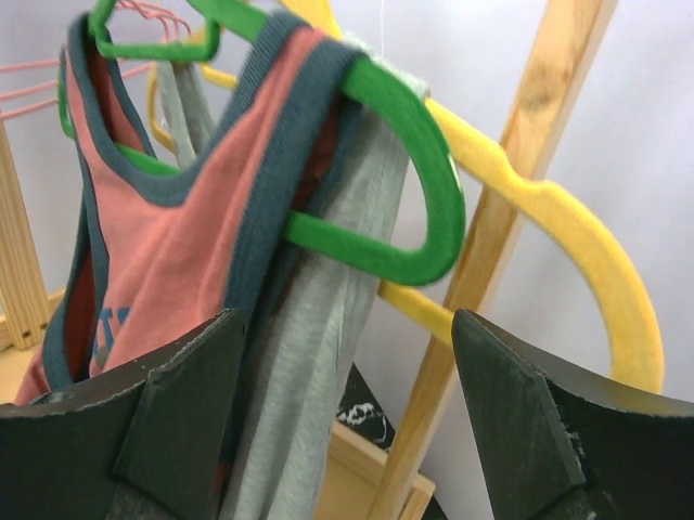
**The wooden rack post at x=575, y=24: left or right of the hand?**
right

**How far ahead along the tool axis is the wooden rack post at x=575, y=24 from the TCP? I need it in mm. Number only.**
63

